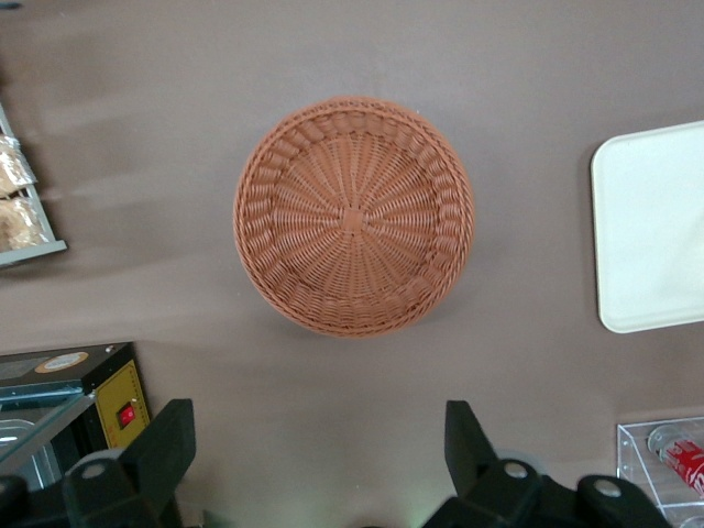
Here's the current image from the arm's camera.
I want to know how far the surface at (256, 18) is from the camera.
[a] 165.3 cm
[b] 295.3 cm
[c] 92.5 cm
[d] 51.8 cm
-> d
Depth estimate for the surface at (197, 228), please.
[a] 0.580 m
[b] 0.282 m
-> a
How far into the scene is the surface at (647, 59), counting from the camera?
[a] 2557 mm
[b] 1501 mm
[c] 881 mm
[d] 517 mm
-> d
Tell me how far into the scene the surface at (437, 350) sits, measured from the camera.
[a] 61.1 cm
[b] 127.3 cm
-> a
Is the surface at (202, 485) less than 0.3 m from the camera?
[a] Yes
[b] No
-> b
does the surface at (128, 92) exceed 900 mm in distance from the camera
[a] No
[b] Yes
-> a
